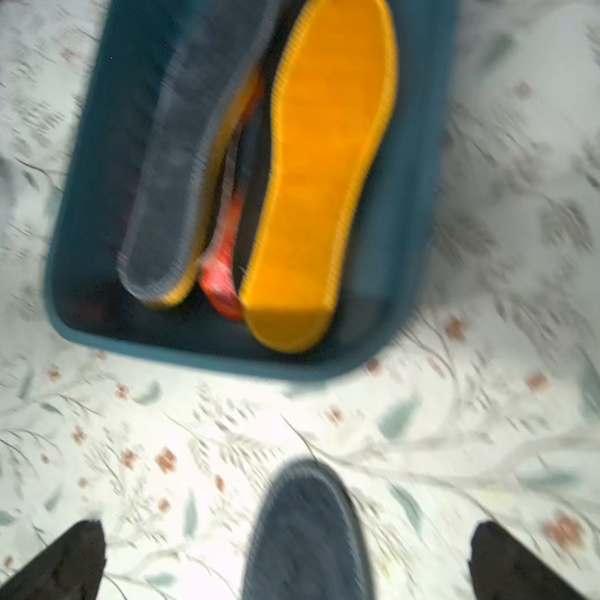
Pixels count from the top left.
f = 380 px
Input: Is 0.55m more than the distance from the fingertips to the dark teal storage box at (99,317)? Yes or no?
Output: Yes.
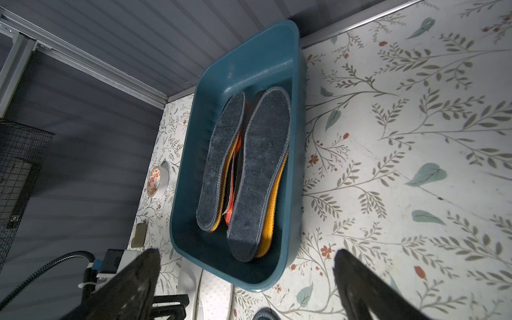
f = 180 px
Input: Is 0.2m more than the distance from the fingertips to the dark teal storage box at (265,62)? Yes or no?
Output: No.
